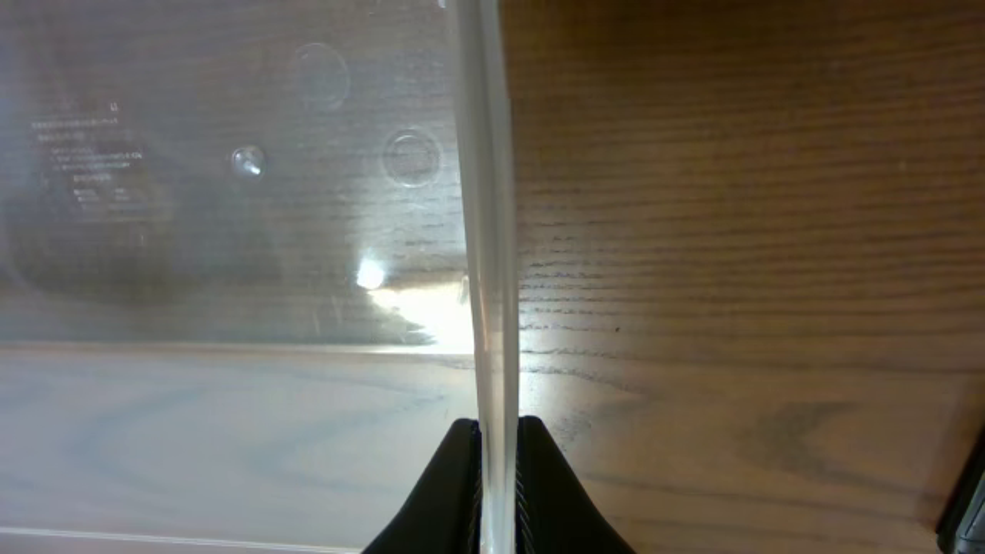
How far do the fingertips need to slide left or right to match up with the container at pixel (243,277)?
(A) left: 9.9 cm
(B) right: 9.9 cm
A
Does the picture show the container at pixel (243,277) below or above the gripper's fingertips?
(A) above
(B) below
A
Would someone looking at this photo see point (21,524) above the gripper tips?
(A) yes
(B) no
B
